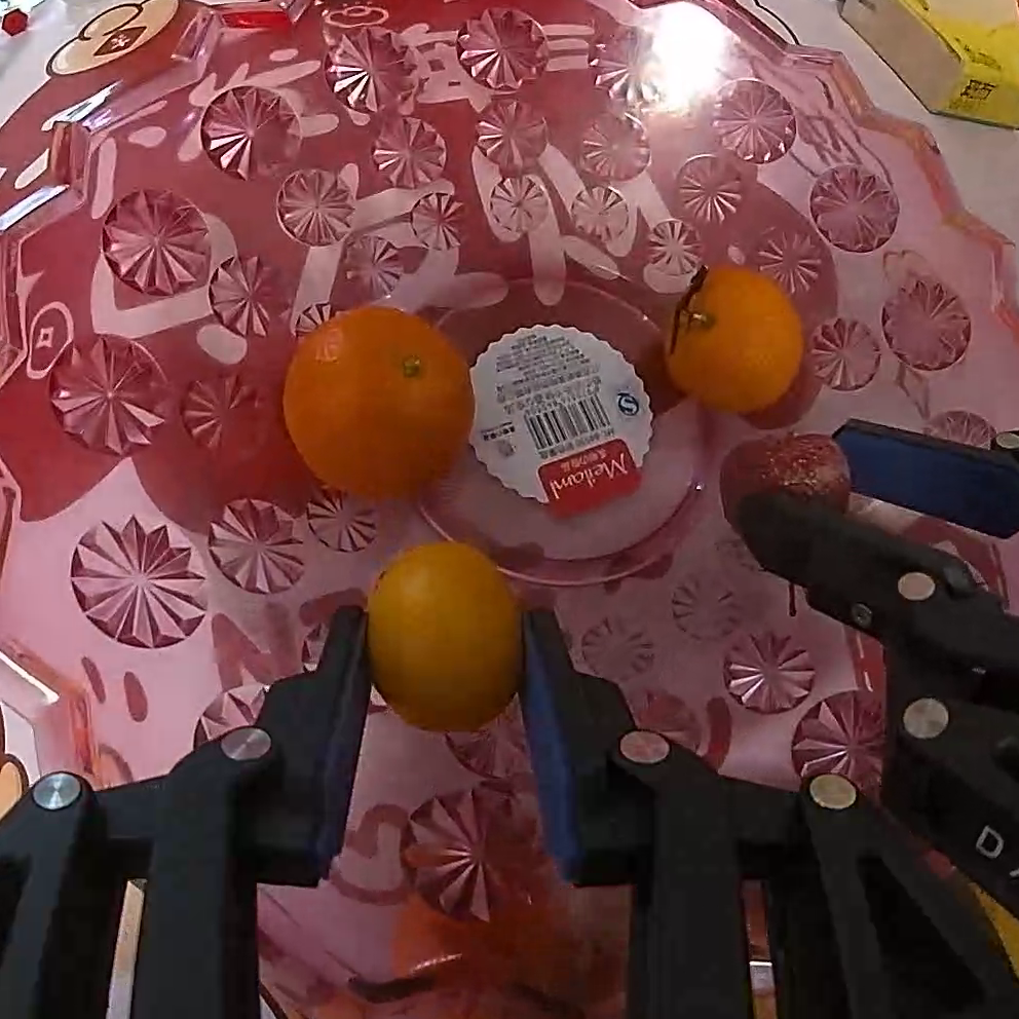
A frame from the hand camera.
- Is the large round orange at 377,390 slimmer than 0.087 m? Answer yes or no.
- yes
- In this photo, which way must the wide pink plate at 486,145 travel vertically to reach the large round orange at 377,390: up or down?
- down
